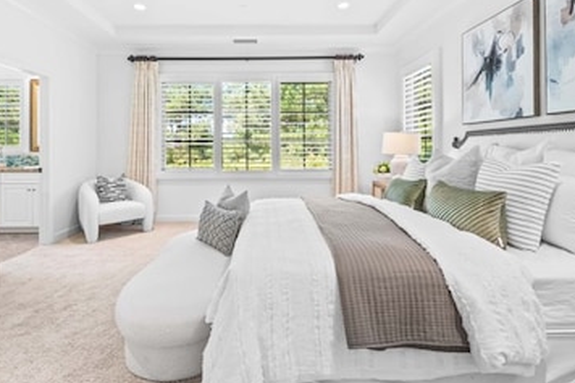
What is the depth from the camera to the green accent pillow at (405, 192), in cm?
305.5
